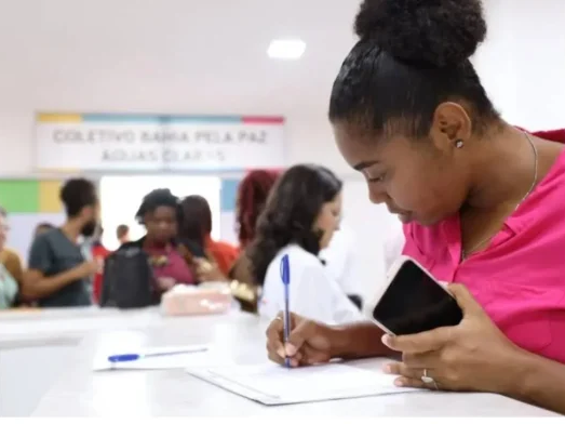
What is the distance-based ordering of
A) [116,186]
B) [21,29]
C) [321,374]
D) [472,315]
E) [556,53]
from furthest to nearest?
[116,186] → [21,29] → [556,53] → [321,374] → [472,315]

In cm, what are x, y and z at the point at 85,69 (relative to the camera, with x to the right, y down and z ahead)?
(-112, -81, 398)

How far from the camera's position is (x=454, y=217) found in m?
0.94

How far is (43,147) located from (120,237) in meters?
0.84

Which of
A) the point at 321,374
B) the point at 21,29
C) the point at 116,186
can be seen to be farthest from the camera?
the point at 116,186

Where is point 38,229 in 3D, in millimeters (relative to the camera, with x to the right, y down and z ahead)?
(-1496, 109, 4298)

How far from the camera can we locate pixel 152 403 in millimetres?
789

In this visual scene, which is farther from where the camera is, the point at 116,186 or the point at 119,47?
the point at 116,186

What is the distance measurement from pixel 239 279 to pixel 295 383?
5.46 feet

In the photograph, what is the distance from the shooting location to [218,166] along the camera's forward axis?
5.15 m

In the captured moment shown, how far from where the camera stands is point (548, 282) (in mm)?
796

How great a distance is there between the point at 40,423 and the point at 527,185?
2.12 ft

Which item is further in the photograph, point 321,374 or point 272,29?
point 272,29

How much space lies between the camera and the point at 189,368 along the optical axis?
1032 mm

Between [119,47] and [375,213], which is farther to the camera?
[375,213]

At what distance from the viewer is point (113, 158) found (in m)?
5.00

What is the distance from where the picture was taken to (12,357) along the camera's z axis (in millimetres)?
1820

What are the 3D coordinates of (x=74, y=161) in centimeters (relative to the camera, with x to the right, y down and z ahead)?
(-147, -35, 494)

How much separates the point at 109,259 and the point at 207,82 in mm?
2153

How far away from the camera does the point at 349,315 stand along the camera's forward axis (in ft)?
6.17

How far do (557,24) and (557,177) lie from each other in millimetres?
2235

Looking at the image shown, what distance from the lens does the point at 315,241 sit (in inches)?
79.4

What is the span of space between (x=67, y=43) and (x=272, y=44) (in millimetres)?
1039
